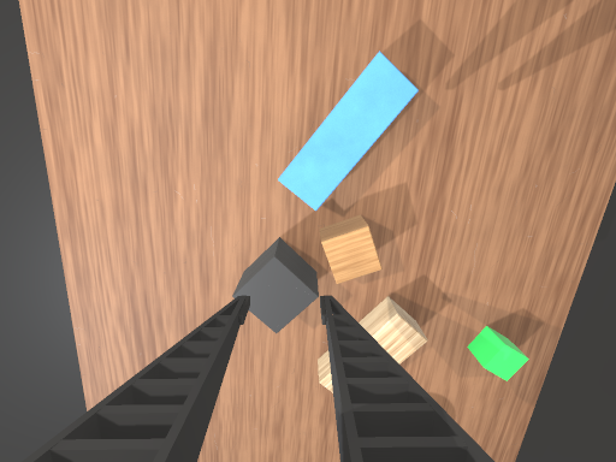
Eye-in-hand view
The actual distance between the block at pixel (278, 285) and the cube at pixel (350, 249) is close to 72mm.
From where the picture was taken, the cube at pixel (350, 249) is about 270mm away.
Judging by eye, the block at pixel (278, 285) is 268mm from the camera.
